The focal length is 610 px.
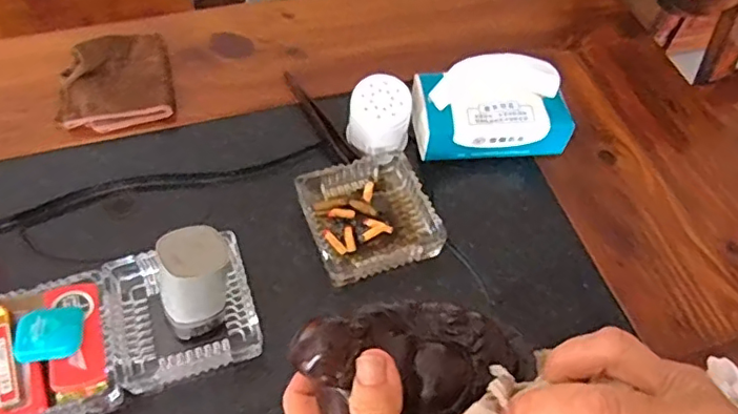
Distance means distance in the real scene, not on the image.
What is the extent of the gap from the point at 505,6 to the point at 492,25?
0.034 metres

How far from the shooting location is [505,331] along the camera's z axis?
1.027 feet

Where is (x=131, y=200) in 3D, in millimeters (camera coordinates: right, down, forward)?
(-248, -7, 633)

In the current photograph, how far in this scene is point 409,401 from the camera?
0.277m

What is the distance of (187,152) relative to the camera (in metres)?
0.666

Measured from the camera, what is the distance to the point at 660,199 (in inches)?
25.49

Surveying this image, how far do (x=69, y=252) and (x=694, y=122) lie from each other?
0.699 meters

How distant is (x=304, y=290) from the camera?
22.97 inches

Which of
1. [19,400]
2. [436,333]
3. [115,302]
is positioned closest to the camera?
[436,333]

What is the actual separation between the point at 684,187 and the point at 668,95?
14.2 cm

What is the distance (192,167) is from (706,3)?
89.1 centimetres

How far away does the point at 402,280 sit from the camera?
1.961 ft

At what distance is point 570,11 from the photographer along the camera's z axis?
0.816m

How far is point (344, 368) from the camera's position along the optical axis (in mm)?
270

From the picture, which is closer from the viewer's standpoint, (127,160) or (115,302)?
(115,302)

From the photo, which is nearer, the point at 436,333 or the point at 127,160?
the point at 436,333

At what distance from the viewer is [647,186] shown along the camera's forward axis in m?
0.654

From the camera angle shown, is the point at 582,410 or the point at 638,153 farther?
the point at 638,153

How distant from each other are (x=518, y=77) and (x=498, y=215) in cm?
15.1

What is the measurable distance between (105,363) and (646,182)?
563 millimetres

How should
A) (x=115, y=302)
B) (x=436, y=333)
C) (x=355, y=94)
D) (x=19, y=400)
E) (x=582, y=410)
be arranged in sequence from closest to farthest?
(x=582, y=410) → (x=436, y=333) → (x=19, y=400) → (x=115, y=302) → (x=355, y=94)

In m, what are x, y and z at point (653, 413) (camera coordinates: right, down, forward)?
(0.109, 0.079, 0.232)

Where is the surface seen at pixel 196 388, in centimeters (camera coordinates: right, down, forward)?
(-14.9, 15.6, 52.2)
